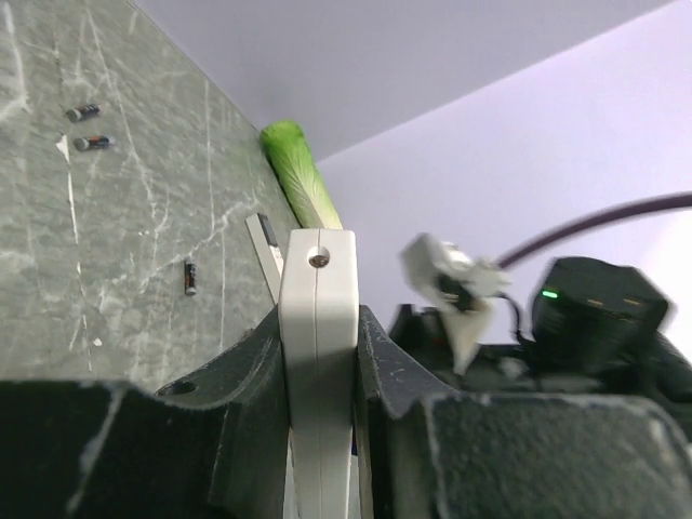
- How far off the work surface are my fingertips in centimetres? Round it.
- About 20 centimeters
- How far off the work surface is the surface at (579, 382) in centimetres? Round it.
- About 30 centimeters
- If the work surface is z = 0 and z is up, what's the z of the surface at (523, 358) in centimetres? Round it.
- About 27 centimeters
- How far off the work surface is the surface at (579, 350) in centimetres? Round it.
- About 30 centimeters
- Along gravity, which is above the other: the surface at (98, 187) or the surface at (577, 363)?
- The surface at (577, 363)
